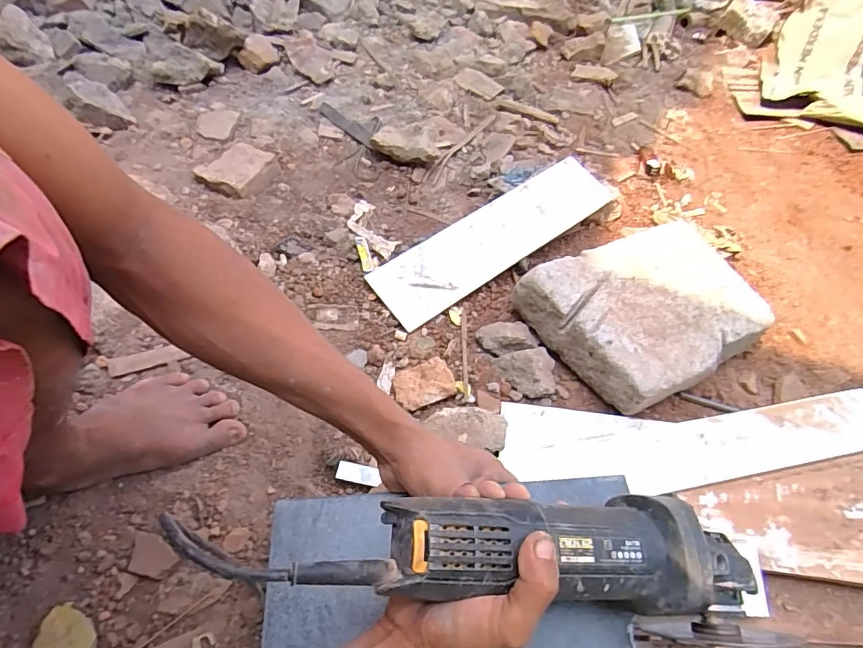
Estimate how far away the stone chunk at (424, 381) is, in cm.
53.9
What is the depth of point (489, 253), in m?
0.655
